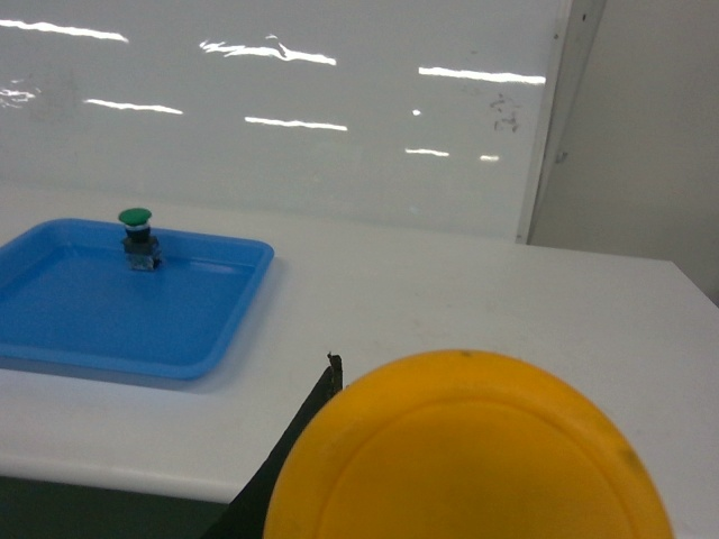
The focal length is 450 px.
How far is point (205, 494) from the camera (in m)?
0.360
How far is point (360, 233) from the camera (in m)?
0.738
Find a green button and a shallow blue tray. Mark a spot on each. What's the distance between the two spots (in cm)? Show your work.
Green button: at (136, 216), depth ≈ 55.3 cm
Shallow blue tray: at (61, 266), depth ≈ 58.2 cm
Difference across the image ≈ 12.8 cm
Depth difference = 58.2 - 55.3 = 2.9 cm
Total distance = sqrt(difference across the image^2 + depth difference^2) = sqrt(12.8^2 + 2.9^2) = 13.1 cm
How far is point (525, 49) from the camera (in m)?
0.696
